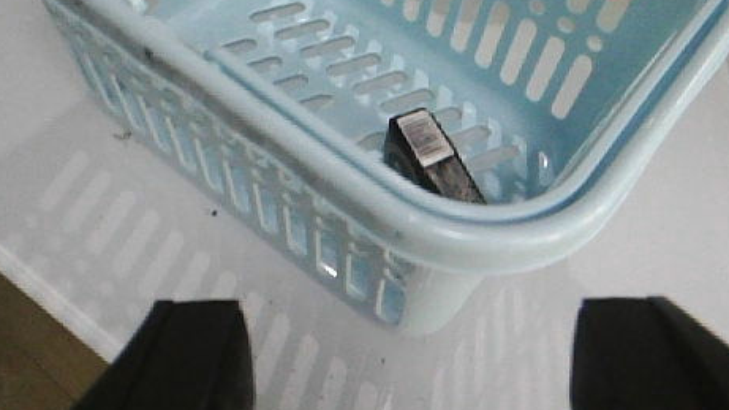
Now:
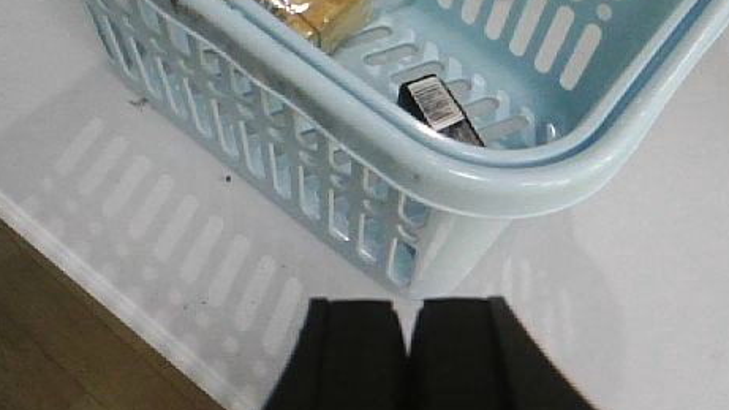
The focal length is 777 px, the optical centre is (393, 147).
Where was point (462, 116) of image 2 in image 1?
[452, 151]
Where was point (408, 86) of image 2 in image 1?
[397, 120]
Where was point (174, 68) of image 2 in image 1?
[156, 108]
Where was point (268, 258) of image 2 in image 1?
[255, 296]
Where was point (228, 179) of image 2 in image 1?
[214, 214]
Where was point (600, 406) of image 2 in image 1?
out of view
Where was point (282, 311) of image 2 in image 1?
[269, 351]
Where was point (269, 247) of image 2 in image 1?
[256, 285]
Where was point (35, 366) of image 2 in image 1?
[31, 383]
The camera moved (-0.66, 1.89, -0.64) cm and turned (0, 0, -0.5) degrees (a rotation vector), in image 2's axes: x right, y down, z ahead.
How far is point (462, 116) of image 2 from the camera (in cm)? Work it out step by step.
Match in image 1: (452, 151)
Lens distortion: small
Without the rotation = (452, 151) rotated by (0, 0, 0.5) degrees = (452, 152)
Parallax in y = 152 - 116 = 36 px
Pixels from centre = 152 - 147 = 5 px
Depth = (focal length · move down - pixels from centre · move ahead) / parallax = (777 · 1.89 - 5 · (-0.64)) / 36 = (1468.53 - (-3.2)) / 36 = 1471.73 / 36 = 40.9 cm
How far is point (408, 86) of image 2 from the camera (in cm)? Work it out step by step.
Match in image 1: (397, 120)
Lens distortion: small
Without the rotation = (397, 120) rotated by (0, 0, 0.5) degrees = (397, 120)
Parallax in y = 120 - 86 = 34 px
Pixels from centre = 120 - 147 = -27 px
Depth = (focal length · move down - pixels from centre · move ahead) / parallax = (777 · 1.89 - (-27) · (-0.64)) / 34 = (1468.53 - 17.28) / 34 = 1451.25 / 34 = 42.7 cm
